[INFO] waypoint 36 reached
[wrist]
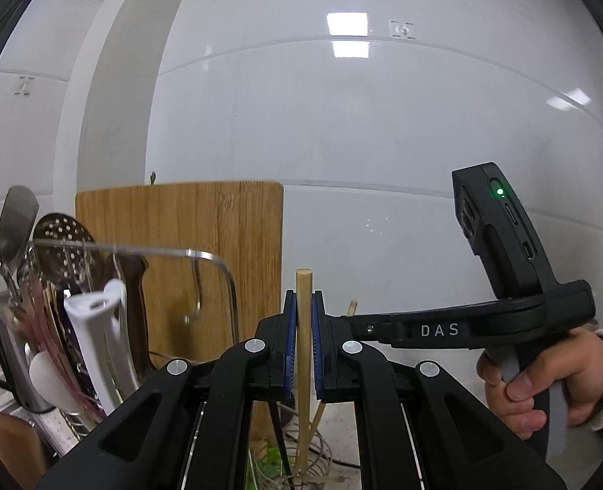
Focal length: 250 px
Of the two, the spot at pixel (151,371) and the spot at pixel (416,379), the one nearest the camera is the spot at pixel (416,379).
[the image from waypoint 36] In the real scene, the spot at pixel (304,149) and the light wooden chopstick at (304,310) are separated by 35.6 cm, point to point.
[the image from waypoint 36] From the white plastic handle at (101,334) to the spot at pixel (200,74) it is 56.1 cm.
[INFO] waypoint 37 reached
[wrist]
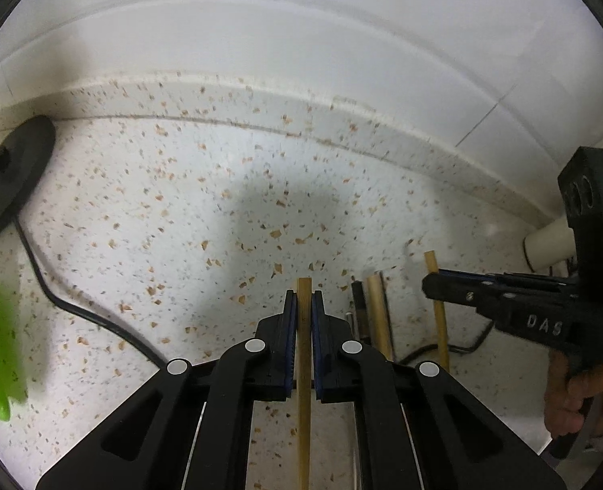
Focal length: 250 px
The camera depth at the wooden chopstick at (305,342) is 11.7 cm.
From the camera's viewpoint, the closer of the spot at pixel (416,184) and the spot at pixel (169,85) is the spot at pixel (169,85).
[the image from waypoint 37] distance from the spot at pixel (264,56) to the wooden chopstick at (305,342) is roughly 20.7 cm
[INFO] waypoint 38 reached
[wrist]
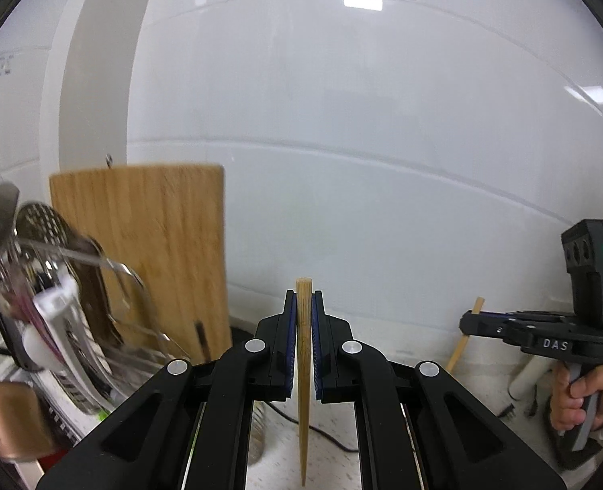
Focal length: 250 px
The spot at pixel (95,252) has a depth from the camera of 14.5 cm.
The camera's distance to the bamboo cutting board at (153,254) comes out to 21.0 cm.
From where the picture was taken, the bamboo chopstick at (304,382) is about 12.3 cm away.
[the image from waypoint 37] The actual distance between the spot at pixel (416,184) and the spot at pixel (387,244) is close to 9.4 cm.
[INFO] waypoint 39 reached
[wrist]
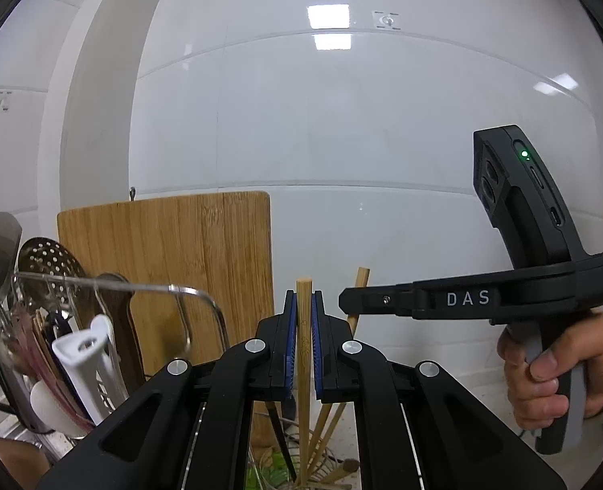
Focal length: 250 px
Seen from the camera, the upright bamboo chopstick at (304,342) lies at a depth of 11.7 cm.
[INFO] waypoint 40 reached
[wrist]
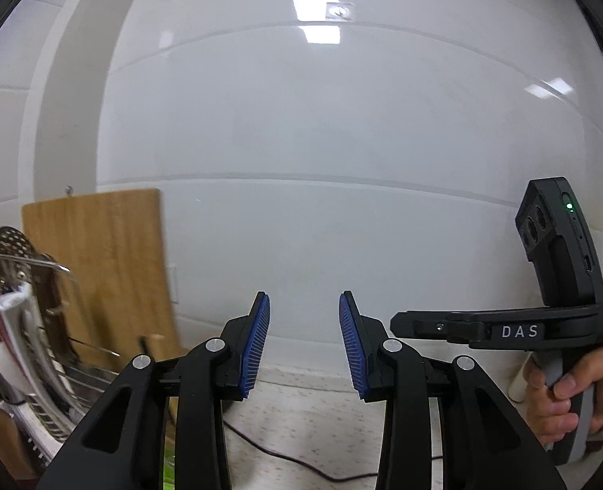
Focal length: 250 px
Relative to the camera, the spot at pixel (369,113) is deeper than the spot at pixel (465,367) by 28.6 cm.
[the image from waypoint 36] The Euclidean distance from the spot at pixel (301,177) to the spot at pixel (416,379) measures 39.3 cm.
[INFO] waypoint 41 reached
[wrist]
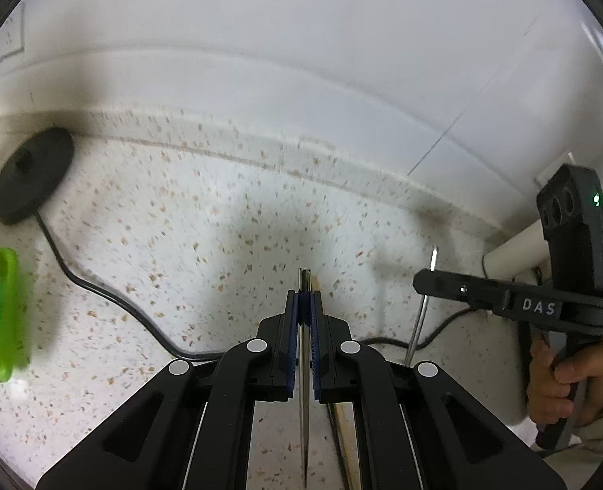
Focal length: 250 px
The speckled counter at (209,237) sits 22.7 cm from the camera.
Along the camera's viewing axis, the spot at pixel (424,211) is 34.1 cm out.
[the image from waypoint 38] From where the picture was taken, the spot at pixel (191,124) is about 40.7 cm away.
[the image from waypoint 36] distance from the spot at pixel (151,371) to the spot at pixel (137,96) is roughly 58.6 cm
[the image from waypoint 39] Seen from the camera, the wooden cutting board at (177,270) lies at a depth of 18.8 cm.
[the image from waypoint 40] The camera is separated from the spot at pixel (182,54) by 35.4 cm.
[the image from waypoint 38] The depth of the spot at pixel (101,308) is 15.9 cm.
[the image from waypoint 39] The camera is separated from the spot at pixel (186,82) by 39.7 cm.
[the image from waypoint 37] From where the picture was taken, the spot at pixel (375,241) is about 20.4 cm away.
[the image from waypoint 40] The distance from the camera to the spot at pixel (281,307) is 45.5 cm.
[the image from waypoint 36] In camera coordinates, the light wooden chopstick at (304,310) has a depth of 11.3 cm.
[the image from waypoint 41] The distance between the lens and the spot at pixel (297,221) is 27.0 cm.
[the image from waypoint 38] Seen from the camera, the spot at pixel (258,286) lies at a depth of 51.3 cm.
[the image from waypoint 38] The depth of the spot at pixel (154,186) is 18.3 cm.
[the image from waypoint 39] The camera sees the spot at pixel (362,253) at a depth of 41.2 cm.
